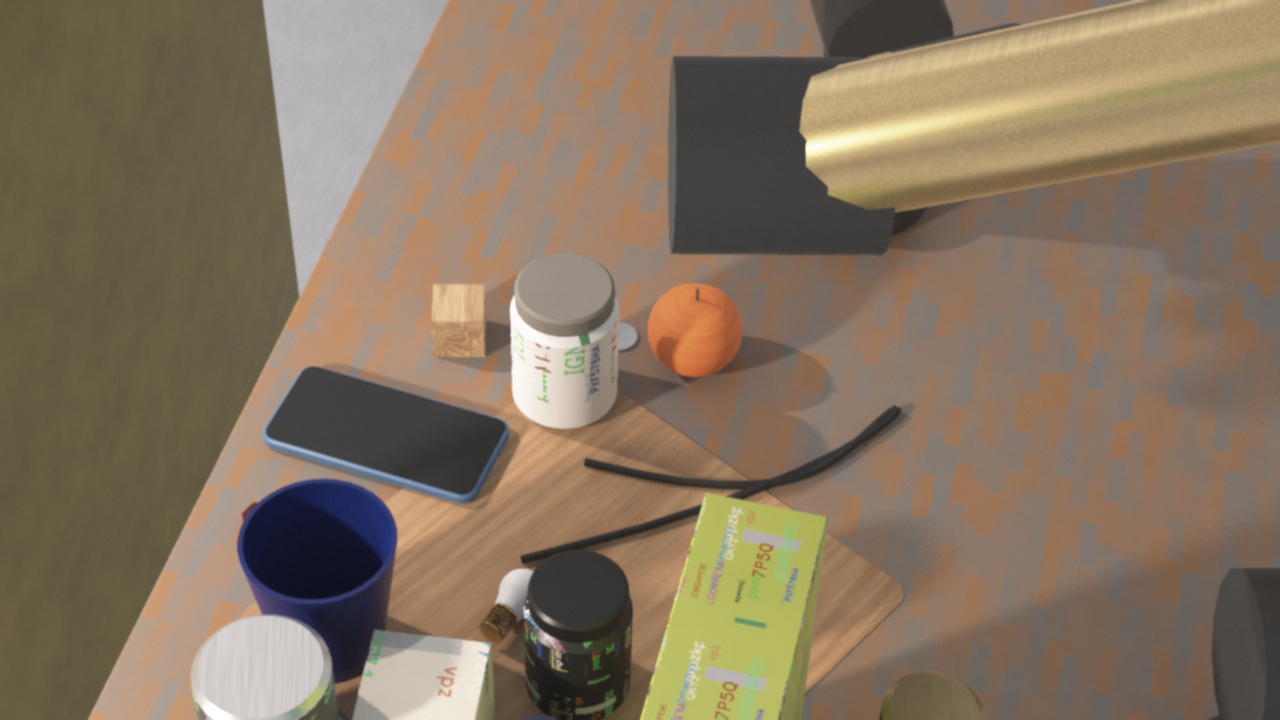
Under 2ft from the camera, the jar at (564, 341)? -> No
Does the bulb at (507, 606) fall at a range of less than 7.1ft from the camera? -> Yes
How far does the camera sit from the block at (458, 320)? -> Looks like 4.8ft.
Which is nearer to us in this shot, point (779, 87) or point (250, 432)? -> I'd say point (779, 87).
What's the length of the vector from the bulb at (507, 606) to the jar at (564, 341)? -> It's about 0.6ft.
